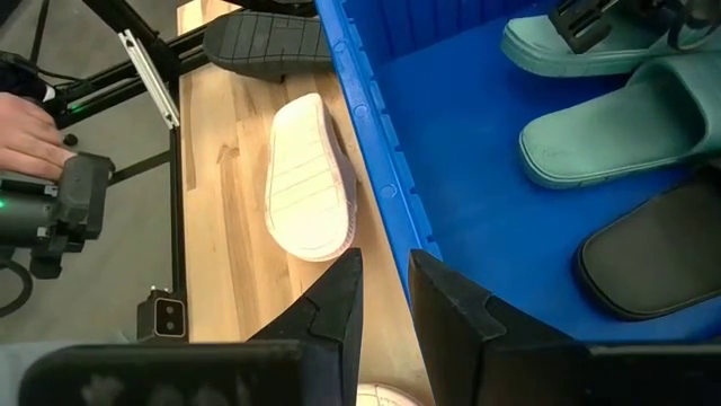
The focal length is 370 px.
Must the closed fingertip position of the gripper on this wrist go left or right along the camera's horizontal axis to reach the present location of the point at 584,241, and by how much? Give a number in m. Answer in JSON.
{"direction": "right", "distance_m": 0.193}

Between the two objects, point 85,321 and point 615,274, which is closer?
point 615,274

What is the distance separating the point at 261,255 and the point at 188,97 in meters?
0.33

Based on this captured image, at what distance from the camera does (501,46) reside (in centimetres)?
39.4

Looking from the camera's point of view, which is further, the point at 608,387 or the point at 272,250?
the point at 272,250

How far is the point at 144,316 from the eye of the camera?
404mm

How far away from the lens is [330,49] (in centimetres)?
27.6

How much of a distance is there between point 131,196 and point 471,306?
1.96 meters

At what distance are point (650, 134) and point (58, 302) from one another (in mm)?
2070

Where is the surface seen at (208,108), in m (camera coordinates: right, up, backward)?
(-0.240, 0.148, -0.584)

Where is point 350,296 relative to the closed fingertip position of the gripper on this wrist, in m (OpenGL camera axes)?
(-0.012, -0.001, 0.035)

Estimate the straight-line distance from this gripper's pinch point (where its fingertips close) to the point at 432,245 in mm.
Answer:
100

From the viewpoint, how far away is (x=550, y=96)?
427mm

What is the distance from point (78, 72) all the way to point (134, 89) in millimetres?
2124

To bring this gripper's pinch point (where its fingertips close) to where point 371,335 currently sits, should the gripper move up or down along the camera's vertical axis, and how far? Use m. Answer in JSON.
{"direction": "down", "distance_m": 0.122}

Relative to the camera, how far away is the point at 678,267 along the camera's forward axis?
0.995ft

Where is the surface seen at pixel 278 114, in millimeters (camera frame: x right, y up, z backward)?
(-107, 116, -491)

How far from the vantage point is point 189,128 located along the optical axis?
57.8 cm

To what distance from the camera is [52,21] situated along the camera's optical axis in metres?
2.53

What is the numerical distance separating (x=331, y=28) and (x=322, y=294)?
10.25 inches

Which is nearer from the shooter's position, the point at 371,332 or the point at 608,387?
the point at 608,387

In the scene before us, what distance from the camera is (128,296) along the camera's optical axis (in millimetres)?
1490

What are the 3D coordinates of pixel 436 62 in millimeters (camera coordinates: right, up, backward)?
(103, 185, -489)

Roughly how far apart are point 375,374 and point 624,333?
0.23 metres

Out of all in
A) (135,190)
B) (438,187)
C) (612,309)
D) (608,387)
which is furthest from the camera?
(135,190)

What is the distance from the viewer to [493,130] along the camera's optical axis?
0.43 metres

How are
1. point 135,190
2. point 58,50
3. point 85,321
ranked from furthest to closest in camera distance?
point 58,50, point 135,190, point 85,321
